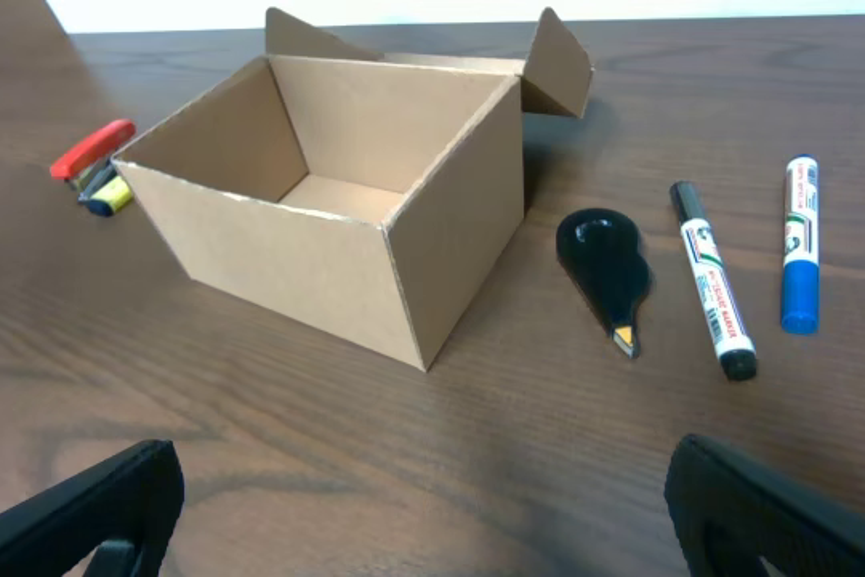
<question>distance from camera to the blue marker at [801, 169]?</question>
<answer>30.7 centimeters.</answer>
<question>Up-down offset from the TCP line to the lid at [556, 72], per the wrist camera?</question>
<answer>Up by 5.9 centimeters.</answer>
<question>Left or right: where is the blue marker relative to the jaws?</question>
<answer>Right.</answer>
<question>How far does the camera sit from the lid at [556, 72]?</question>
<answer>30.2 centimeters.</answer>
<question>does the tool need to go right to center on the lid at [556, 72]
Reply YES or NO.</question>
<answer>YES.</answer>
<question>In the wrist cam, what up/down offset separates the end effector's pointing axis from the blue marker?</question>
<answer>Up by 0.7 centimeters.</answer>
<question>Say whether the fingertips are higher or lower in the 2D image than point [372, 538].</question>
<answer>Higher.</answer>
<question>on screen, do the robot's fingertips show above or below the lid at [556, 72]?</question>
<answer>Below.</answer>
